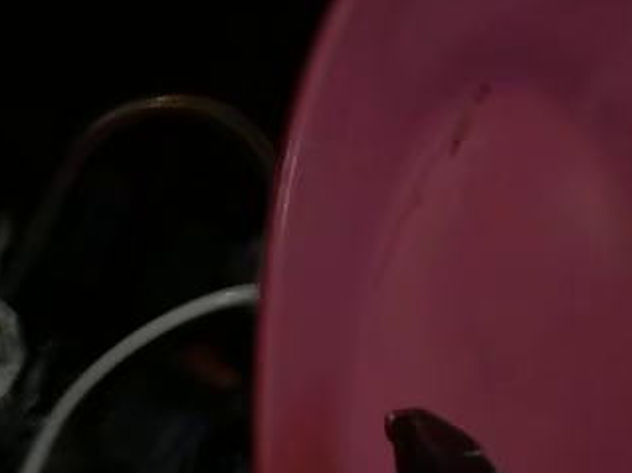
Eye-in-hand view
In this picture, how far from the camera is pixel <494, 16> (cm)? 16.1
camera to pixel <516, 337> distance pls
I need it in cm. 16.9
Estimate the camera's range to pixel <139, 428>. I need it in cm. 66.0
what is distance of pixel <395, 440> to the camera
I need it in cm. 9.7
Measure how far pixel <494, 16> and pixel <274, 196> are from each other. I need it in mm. 83
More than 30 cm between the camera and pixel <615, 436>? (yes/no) no
